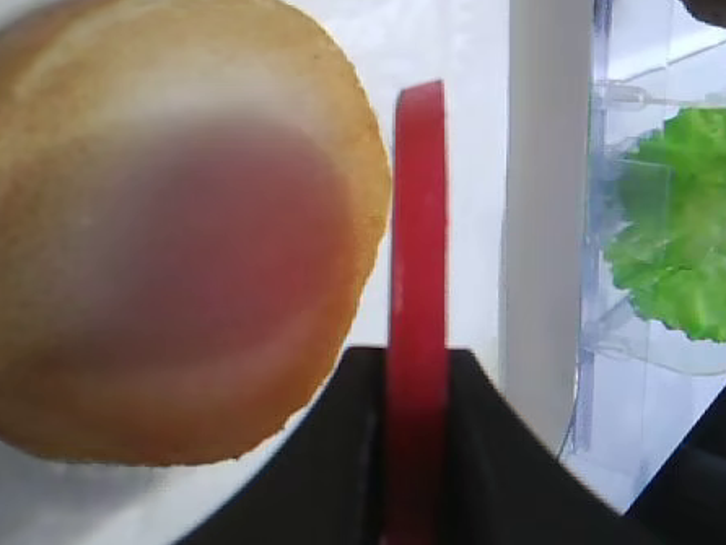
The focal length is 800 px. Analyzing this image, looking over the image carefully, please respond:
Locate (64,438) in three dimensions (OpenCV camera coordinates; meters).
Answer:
(-0.050, 0.027, 0.139)

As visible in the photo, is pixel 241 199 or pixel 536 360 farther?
pixel 536 360

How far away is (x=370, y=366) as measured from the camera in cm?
10.9

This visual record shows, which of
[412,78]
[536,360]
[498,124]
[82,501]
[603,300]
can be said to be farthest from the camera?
[603,300]

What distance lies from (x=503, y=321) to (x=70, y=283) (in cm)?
17.7

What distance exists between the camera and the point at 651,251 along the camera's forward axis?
0.32 metres

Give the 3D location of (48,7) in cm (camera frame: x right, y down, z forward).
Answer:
(-5.3, -4.5, 13.6)

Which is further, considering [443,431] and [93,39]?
[93,39]

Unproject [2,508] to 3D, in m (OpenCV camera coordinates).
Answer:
(-0.066, 0.043, 0.155)

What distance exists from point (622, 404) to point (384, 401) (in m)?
0.32

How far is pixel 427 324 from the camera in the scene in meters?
0.10

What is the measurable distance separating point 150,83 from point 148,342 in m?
0.04

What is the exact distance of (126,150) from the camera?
0.429 ft

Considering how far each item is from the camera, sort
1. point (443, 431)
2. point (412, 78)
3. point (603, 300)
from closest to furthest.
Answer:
1. point (443, 431)
2. point (412, 78)
3. point (603, 300)

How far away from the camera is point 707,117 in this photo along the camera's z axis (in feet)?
0.97

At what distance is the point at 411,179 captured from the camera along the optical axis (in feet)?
0.34

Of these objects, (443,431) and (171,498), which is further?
(171,498)

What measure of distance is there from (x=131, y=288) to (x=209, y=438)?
0.04 m

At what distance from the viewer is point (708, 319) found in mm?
332

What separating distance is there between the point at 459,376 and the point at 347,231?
0.228ft

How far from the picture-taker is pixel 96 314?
5.22 inches

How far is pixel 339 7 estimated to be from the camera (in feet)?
0.60
